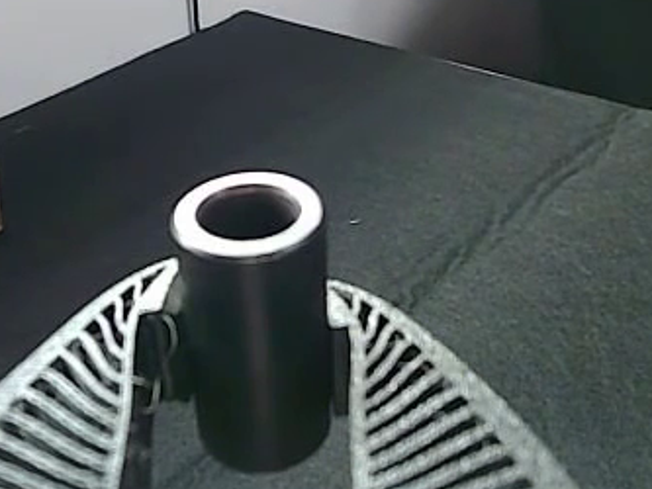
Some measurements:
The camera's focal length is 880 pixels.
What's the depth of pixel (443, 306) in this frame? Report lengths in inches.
14.5in
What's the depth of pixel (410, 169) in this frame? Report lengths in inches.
18.2in
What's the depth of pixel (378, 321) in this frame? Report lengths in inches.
4.7in
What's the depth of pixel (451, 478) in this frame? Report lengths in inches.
3.7in
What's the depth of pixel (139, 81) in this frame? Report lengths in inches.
23.1in
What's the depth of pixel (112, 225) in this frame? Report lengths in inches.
17.3in
